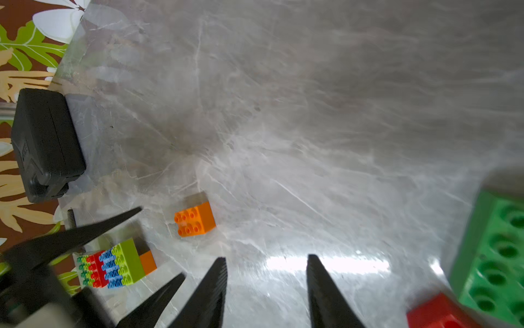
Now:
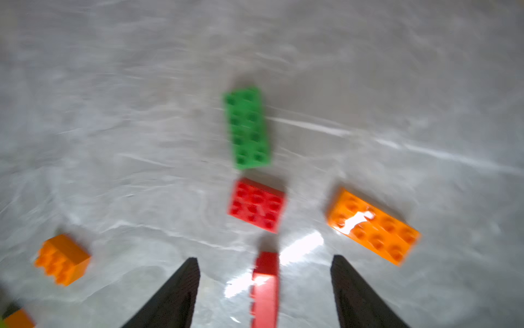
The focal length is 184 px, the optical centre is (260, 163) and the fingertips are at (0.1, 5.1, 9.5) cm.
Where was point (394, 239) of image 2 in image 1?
out of view
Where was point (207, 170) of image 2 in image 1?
[383, 254]
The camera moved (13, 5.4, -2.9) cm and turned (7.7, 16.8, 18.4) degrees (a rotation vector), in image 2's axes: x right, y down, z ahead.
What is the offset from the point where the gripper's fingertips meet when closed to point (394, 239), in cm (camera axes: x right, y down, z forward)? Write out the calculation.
Same point in image 1: out of view, so can't triangulate
Depth by eye ~ 14.9 cm
Right of the camera ~ 10.9 cm
Down from the camera ~ 5.7 cm
Offset = (right, down, depth) - fingertips = (10.9, 5.7, 14.9) - (0.1, 5.1, 9.5) = (10.8, 0.6, 5.4) cm
Would the fingertips close on that exact spot? no
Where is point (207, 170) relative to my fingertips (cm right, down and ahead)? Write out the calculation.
Same point in image 1: (383, 254)
Lens distortion: small
With the camera's turn undone = (383, 254) rotated by (-7.7, -16.8, -18.4) degrees = (344, 237)
Shift in x = 344 - 207 = 137 px
Pixels from centre = 344 - 260 = 84 px
Depth = (focal length * move right - pixels from centre * move ahead) / shift = (184 * 13 - 84 * (-2.9)) / 137 = (2392 - (-243.6)) / 137 = 2635.6 / 137 = 19.2 cm
Right of the camera = (x - centre x) * depth / focal length = (207 - 260) * 19.2 / 184 = -5.5 cm
Down from the camera = (y - centre y) * depth / focal length = (170 - 163) * 19.2 / 184 = 0.7 cm
Offset = (right, down, depth) - fingertips = (-5.5, 0.7, 19.2) - (0.1, 5.1, 9.5) = (-5.6, -4.4, 9.7) cm
Would the fingertips close on that exact spot? no
